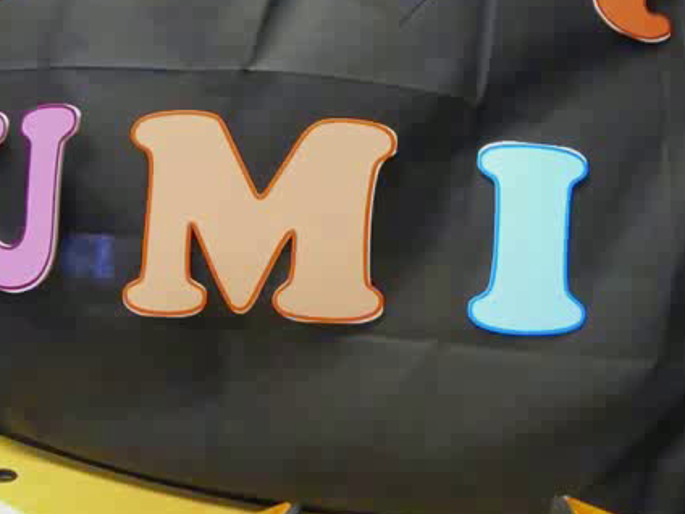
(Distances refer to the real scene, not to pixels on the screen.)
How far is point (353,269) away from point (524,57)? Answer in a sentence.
The direct distance between point (353,269) and point (524,57) works out to 41.5cm.
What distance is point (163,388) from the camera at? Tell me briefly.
Point (163,388) lies at roughly 67.9cm from the camera.
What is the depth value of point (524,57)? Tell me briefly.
The camera sees point (524,57) at a depth of 65.5cm.
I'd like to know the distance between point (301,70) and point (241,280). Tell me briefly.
The real-world distance between point (301,70) and point (241,280) is approximately 32.4cm.
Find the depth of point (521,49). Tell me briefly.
The camera sees point (521,49) at a depth of 65.5cm.
